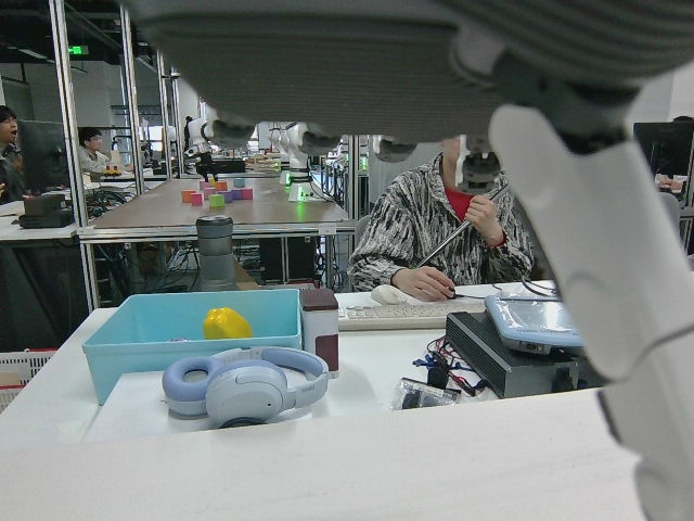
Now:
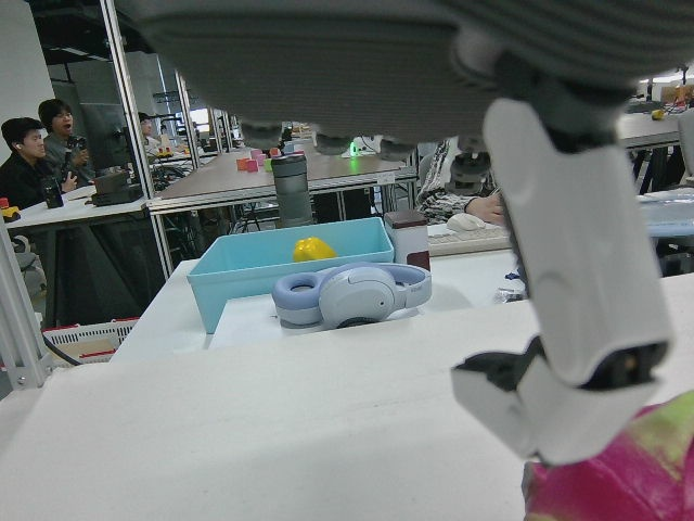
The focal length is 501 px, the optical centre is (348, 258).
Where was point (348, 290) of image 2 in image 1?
[235, 390]
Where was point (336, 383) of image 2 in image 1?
[200, 502]
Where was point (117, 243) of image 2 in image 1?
[41, 268]
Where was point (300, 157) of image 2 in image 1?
[227, 219]
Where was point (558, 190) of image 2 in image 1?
moved
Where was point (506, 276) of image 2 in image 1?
[414, 362]
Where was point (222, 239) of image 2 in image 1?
[133, 298]
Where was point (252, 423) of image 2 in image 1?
out of view
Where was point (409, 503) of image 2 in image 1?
out of view
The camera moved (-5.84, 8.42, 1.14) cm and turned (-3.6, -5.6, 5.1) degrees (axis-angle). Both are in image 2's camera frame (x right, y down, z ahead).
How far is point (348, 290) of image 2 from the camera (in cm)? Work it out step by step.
Same point in image 1: (235, 390)
Lens distortion: small
Without the rotation = (235, 390) rotated by (3.6, 5.6, -5.1) degrees = (297, 362)
Parallax in y = 362 − 290 = 72 px
Pixels from centre = 362 − 258 = 104 px
Depth = (focal length × move down − pixels from centre × move ahead) / parallax = (501 × 8.42 − 104 × 1.14) / 72 = (4218.42 − 118.56) / 72 = 4099.86 / 72 = 56.9 cm
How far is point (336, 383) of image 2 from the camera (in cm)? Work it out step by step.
Same point in image 1: (200, 502)
Lens distortion: small
Without the rotation = (200, 502) rotated by (3.6, 5.6, -5.1) degrees = (275, 469)
Parallax in y = 469 − 383 = 86 px
Pixels from centre = 469 − 258 = 211 px
Depth = (focal length × move down − pixels from centre × move ahead) / parallax = (501 × 8.42 − 211 × 1.14) / 86 = (4218.42 − 240.54) / 86 = 3977.88 / 86 = 46.3 cm
